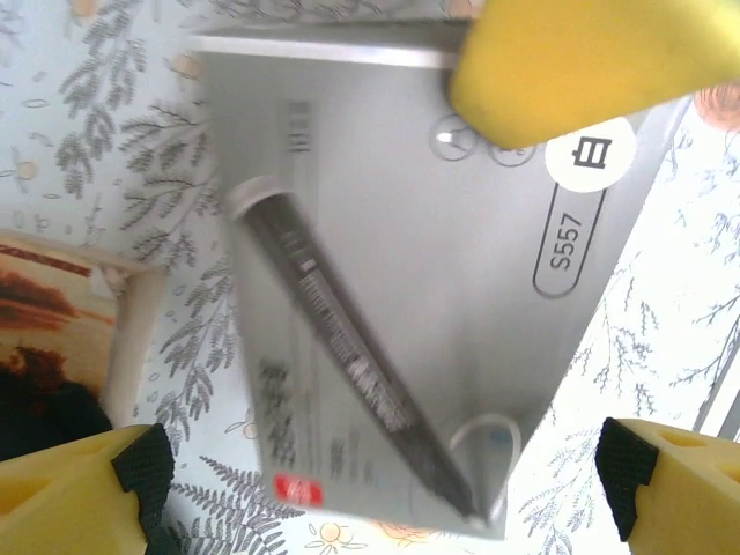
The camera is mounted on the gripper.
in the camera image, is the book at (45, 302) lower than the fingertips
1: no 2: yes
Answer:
1
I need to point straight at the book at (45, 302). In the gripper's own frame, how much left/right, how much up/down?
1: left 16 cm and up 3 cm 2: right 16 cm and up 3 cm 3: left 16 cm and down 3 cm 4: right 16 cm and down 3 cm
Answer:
3
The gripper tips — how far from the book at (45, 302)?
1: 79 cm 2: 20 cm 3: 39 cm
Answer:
2
